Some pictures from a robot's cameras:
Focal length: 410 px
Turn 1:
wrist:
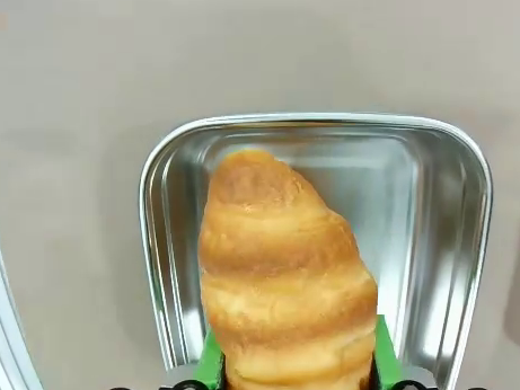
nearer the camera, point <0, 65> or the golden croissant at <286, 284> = golden croissant at <286, 284>
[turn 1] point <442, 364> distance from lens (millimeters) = 162
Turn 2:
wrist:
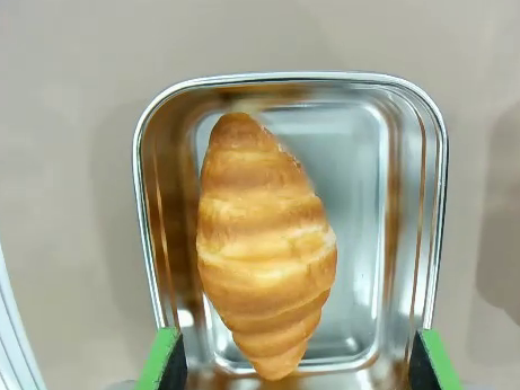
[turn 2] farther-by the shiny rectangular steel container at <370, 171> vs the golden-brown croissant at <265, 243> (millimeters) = 33
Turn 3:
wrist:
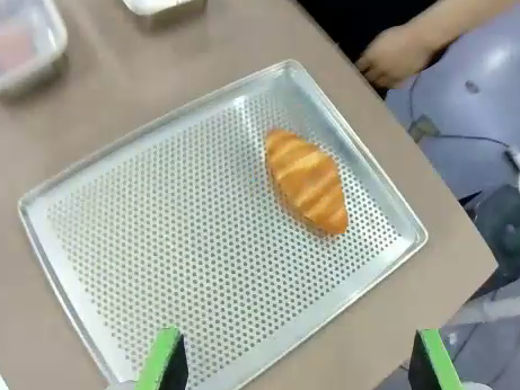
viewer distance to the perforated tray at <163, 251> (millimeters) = 436
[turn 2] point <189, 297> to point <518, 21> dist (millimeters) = 246
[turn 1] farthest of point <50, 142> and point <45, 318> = point <45, 318>
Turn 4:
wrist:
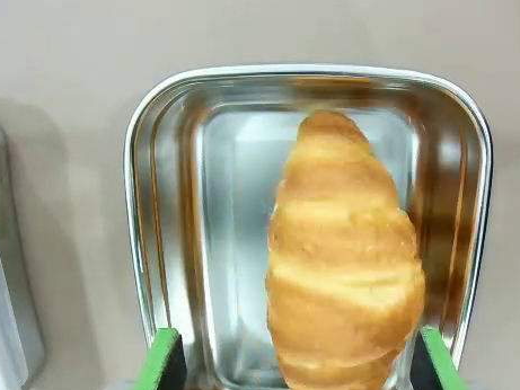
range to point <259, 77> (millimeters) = 136
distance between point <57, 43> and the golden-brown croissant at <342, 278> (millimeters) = 181
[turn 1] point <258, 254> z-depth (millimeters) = 104
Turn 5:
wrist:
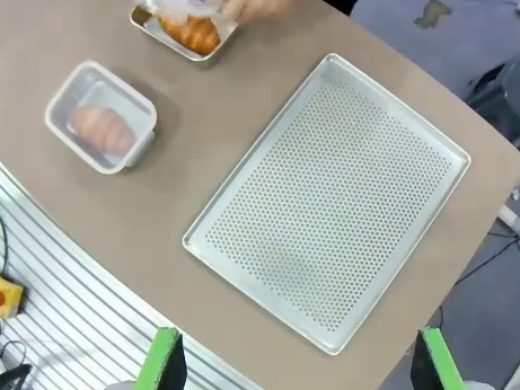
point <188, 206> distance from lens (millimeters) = 652
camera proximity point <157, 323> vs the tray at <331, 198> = tray at <331, 198>
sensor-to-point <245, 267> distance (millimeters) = 634
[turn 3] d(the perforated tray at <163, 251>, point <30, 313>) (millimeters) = 169
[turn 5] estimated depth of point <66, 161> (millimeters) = 673
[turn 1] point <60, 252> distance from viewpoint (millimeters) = 215
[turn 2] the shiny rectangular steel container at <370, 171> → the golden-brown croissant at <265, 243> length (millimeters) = 73
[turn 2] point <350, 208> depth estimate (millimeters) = 216
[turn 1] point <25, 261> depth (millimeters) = 219
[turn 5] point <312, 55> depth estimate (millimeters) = 675
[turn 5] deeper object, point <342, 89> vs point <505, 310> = point <505, 310>
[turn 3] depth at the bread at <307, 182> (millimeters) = 444
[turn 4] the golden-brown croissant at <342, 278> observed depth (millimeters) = 129
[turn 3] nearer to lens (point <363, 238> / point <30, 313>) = point <30, 313>
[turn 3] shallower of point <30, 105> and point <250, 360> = point <250, 360>
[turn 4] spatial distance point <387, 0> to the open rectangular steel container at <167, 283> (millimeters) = 157
